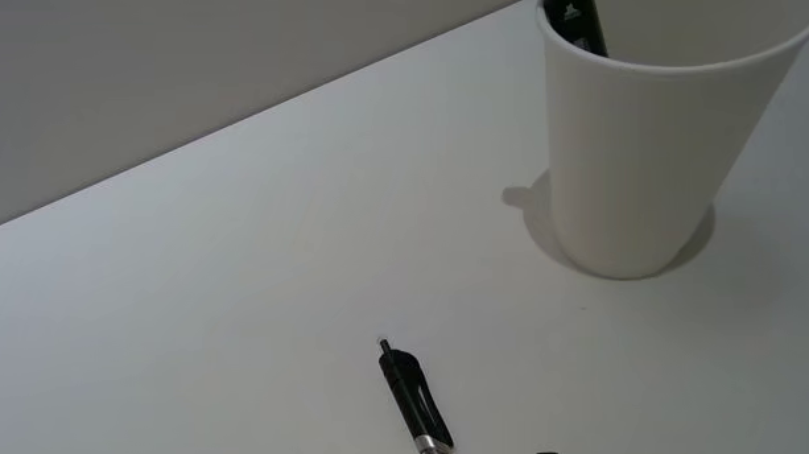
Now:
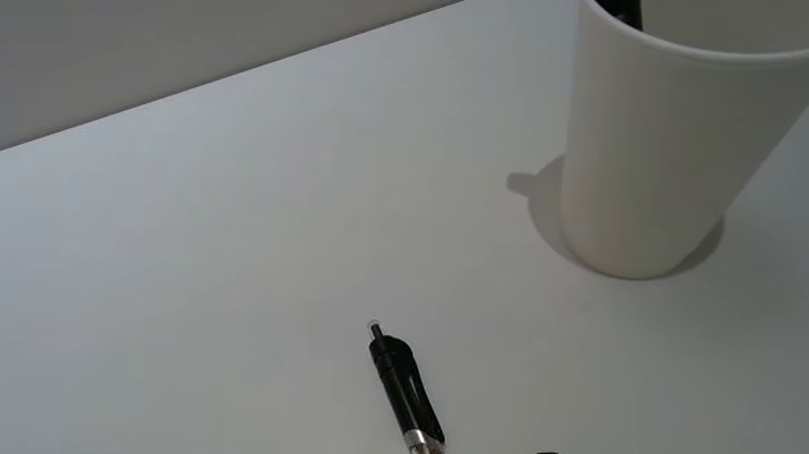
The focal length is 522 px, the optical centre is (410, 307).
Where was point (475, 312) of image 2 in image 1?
[477, 321]
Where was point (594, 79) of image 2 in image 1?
[564, 98]
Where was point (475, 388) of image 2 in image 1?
[480, 393]
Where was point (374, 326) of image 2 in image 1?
[382, 342]
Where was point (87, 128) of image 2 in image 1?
[111, 177]
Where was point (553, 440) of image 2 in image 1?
[555, 440]
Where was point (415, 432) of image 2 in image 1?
[424, 437]
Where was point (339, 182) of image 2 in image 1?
[344, 209]
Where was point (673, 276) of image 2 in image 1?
[666, 274]
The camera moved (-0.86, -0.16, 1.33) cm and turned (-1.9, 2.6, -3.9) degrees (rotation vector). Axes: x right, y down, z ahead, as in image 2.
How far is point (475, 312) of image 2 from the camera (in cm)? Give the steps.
Same point in image 1: (477, 321)
Lens distortion: small
Without the rotation = (477, 321) rotated by (1.9, -2.6, 3.9) degrees = (453, 307)
Shift in x = 453 − 475 = -22 px
Pixels from centre = 453 − 410 = 43 px
Depth = (focal length × move right − pixels from centre × move ahead) / shift = (522 × (-0.86) − 43 × 1.33) / (-22) = (-448.92 − 57.19) / (-22) = -506.11 / (-22) = 23.0 cm
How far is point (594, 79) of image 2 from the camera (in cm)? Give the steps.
Same point in image 1: (564, 98)
Lens distortion: small
Without the rotation = (564, 98) rotated by (1.9, -2.6, 3.9) degrees = (555, 91)
Shift in x = 555 − 594 = -39 px
Pixels from centre = 555 − 410 = 145 px
Depth = (focal length × move right − pixels from centre × move ahead) / shift = (522 × (-0.86) − 145 × 1.33) / (-39) = (-448.92 − 192.85) / (-39) = -641.77 / (-39) = 16.5 cm
